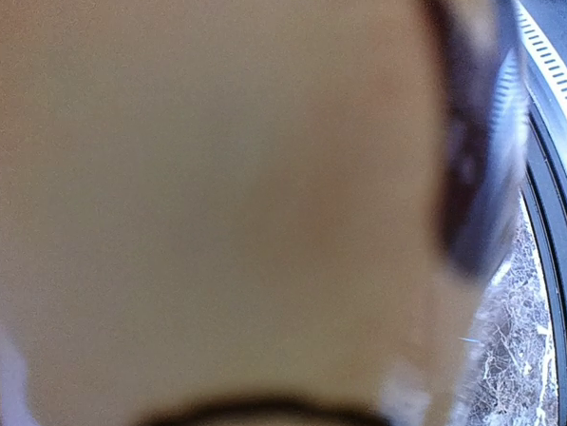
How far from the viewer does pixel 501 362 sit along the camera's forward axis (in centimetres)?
25.4

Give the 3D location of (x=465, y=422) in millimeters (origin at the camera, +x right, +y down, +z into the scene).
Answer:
(190, 218, 254)

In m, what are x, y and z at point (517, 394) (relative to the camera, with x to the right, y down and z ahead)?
(0.236, 0.182, 0.234)

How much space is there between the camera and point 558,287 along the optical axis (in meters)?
0.24

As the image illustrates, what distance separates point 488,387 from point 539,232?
167 mm

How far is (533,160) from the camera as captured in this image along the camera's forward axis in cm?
28.0

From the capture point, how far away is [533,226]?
0.27 meters

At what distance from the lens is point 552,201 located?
26.1cm

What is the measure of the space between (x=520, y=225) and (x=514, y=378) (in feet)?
0.52

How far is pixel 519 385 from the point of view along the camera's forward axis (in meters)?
0.24

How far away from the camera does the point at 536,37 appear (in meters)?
0.29

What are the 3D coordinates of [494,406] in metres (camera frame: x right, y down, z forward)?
(0.215, 0.197, 0.243)

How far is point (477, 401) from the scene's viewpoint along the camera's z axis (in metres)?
0.26

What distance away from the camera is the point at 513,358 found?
0.25 m

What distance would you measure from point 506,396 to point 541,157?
0.25 meters
